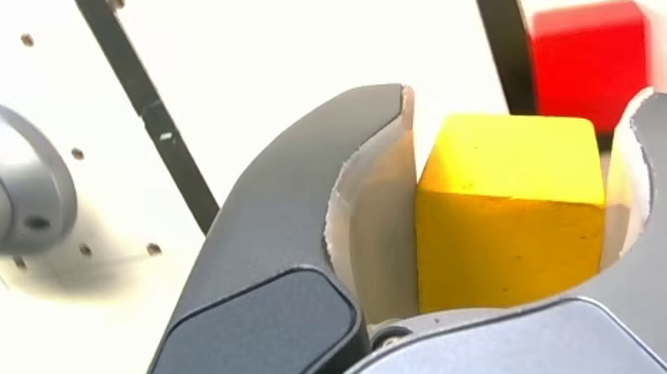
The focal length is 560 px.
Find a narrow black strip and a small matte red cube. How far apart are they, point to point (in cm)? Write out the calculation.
Narrow black strip: at (94, 9), depth ≈ 27.8 cm
Small matte red cube: at (590, 49), depth ≈ 19.8 cm
Difference across the image ≈ 22.5 cm
Depth difference = 27.8 - 19.8 = 8.0 cm
Distance = √(difference across the image² + depth difference²) = √(22.5² + 8.0²) = 23.9 cm
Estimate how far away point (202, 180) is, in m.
0.31
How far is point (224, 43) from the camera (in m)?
0.27
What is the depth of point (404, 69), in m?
0.26
